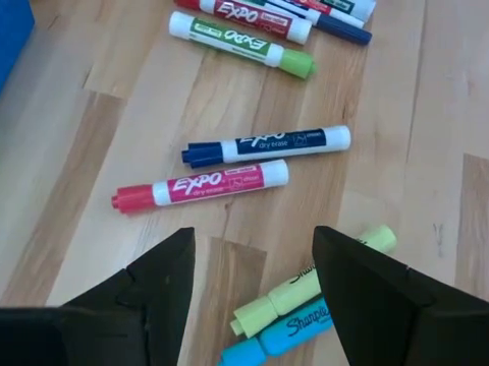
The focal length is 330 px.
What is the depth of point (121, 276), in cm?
7.1
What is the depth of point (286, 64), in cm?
25.8
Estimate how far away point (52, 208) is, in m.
0.23
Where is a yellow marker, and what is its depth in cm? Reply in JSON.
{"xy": [299, 290], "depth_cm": 20.6}
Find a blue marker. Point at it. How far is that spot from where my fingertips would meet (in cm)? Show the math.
Where the fingertips would meet: pixel (257, 243), depth ≈ 11.0 cm
Blue marker: pixel (330, 138), depth ≈ 23.6 cm
Ahead = object depth − fingertip depth = 23.6 − 11.0 = 12.6 cm
Right of the fingertips ≈ 6.4 cm
Down from the fingertips ≈ -5.3 cm
Distance = √(ahead² + right² + down²) = √(12.6² + 6.4² + (-5.3)²) = 15.1 cm
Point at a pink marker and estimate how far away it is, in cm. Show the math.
Pixel: (262, 176)
Edge pixels: (112, 203), (287, 171)
Size in the image = √((287 − 112)² + (203 − 171)²) = 178 px
Physical size ≈ 12.0 cm
Depth = focal length × physical size / size in the image = 330 × 12.0 / 178 = 22.2 cm
